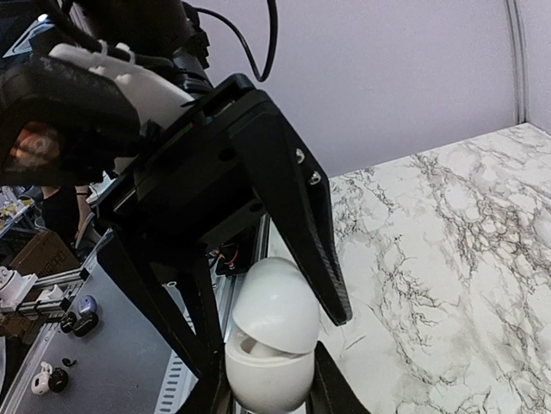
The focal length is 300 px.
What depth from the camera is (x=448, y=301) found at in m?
0.31

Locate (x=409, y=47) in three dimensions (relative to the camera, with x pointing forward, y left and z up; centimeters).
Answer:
(54.4, -31.4, 35.0)

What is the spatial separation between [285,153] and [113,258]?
3.40 inches

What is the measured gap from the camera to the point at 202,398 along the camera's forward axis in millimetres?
62

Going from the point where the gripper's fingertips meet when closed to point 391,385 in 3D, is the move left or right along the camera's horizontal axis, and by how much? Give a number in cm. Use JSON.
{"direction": "right", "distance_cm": 12.8}

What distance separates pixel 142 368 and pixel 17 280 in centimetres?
66.2

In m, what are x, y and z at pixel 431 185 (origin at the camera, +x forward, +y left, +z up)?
(0.502, -0.309, 0.038)

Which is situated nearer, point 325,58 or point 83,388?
point 83,388

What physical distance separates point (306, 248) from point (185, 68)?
0.436ft

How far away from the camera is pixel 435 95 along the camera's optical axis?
1.950ft

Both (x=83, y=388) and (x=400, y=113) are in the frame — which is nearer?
(x=83, y=388)

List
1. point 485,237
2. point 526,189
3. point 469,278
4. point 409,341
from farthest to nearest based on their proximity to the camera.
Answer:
point 526,189 → point 485,237 → point 469,278 → point 409,341

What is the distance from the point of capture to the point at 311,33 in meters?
0.55

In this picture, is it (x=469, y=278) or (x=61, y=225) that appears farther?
(x=61, y=225)

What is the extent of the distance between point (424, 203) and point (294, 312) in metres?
0.48

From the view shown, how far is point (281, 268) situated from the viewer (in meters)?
0.09

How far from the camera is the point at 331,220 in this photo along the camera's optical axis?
0.421 ft

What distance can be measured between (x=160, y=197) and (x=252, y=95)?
5.8 cm

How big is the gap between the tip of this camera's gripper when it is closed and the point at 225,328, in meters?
0.34

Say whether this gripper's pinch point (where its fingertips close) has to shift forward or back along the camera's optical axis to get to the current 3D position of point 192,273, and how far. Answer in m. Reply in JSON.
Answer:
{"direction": "forward", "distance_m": 0.057}

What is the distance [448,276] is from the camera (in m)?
0.34

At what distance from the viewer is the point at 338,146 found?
681 millimetres

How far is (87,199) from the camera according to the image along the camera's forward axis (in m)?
1.25

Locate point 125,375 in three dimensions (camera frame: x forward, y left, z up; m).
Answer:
(0.377, 0.224, -0.267)

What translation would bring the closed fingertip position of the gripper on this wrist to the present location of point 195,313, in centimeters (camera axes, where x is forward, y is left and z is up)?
(4.7, 3.8, -0.3)

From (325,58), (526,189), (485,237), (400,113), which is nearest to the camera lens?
(485,237)

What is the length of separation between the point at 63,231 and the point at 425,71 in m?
1.89
